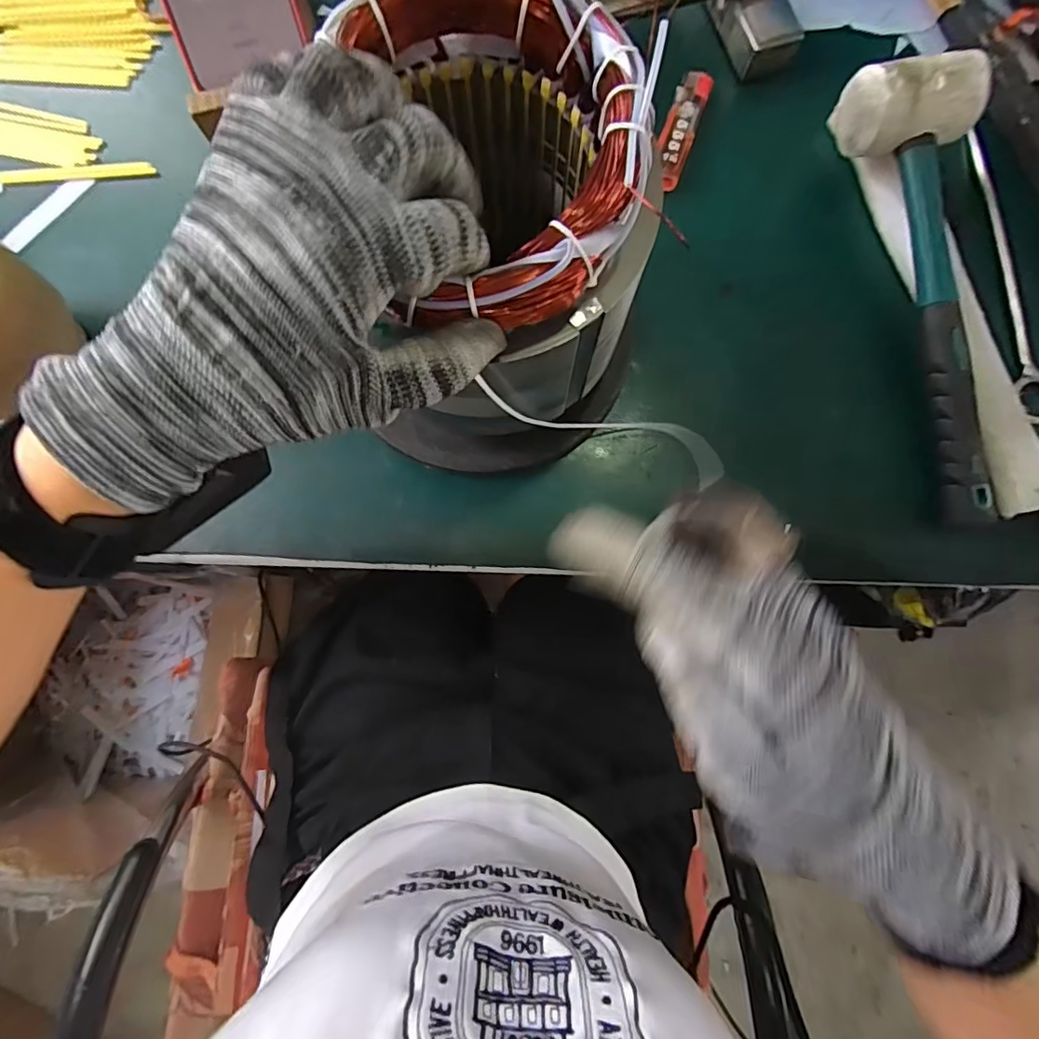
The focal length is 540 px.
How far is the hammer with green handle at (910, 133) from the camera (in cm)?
32.7
